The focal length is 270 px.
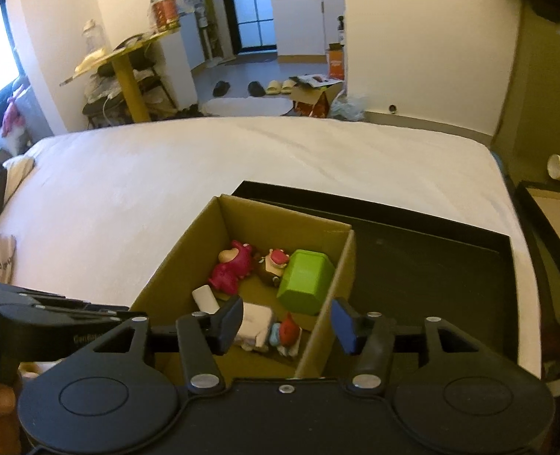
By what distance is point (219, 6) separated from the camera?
2320 millimetres

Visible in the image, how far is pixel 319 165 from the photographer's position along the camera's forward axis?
1.534 feet

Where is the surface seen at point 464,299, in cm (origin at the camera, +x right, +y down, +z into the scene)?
(22.1, 8.6, 26.8)

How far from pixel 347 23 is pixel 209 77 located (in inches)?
65.31

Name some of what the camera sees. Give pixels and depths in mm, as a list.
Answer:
- brown-haired doll (273,266): 295 mm
- small red-blue toy (286,334): 224 mm
- white block (205,299): 271 mm
- black tray (426,258): 316 mm
- brown cardboard box (279,218): 274 mm
- white cube (255,321): 243 mm

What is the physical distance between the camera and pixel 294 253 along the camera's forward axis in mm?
289

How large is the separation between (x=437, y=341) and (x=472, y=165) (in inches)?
19.54

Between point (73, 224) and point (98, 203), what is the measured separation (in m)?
0.07

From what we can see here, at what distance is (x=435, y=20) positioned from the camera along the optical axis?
875 mm

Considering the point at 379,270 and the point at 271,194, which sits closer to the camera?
the point at 379,270

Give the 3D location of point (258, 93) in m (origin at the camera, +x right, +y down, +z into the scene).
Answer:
(-0.156, -0.954, 1.792)

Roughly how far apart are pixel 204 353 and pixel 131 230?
0.42 m

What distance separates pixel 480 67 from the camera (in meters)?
0.94

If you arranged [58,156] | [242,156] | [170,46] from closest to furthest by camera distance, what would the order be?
[242,156], [58,156], [170,46]

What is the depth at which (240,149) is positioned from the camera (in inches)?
20.94

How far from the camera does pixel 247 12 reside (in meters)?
2.39

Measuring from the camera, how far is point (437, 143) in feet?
1.56

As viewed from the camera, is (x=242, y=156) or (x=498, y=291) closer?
(x=498, y=291)
